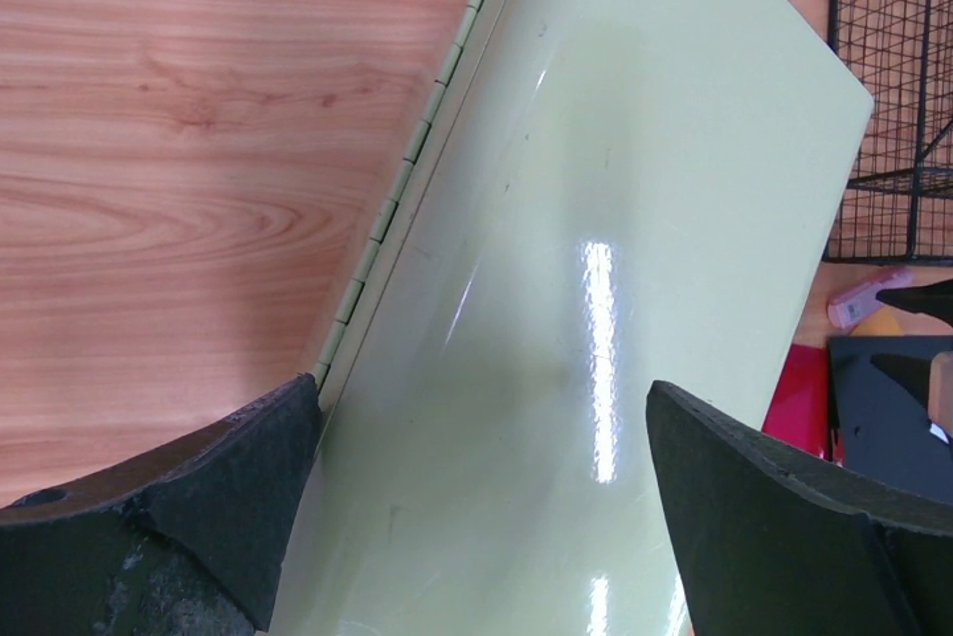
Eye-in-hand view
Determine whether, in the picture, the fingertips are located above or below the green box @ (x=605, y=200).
below
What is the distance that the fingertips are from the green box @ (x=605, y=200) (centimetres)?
6.1
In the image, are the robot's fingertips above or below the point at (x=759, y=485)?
above
